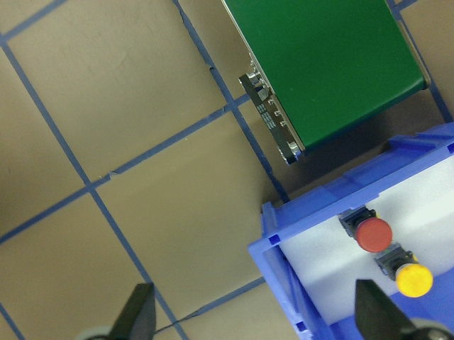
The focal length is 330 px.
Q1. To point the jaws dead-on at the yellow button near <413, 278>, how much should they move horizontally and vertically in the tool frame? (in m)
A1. right: 0.220, down: 0.105

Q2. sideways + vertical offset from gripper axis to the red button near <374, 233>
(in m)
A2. right: 0.168, down: 0.049

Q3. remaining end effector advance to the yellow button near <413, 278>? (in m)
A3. 0.243

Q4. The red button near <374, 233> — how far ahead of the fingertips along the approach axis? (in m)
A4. 0.247

